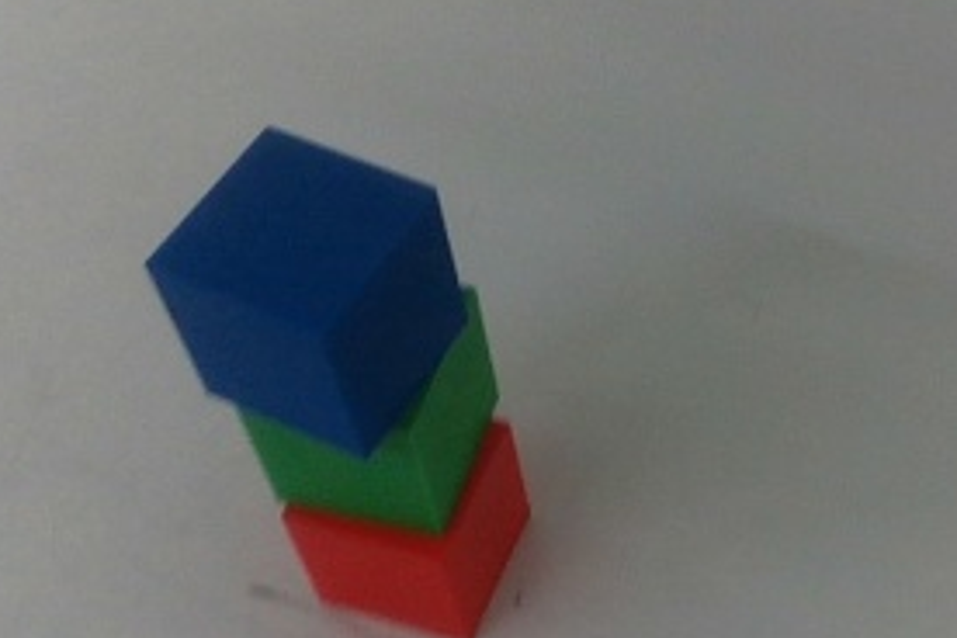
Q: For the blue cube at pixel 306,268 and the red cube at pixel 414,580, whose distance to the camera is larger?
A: red cube
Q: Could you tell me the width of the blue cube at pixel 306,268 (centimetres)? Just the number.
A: 7.0
